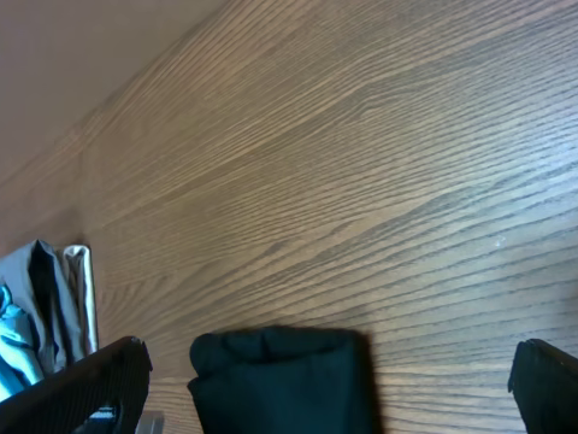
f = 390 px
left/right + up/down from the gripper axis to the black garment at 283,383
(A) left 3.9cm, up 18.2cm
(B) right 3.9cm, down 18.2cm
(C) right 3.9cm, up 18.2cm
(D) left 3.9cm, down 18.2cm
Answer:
(D) left 3.9cm, down 18.2cm
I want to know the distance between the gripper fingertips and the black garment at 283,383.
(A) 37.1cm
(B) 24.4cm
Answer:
(B) 24.4cm
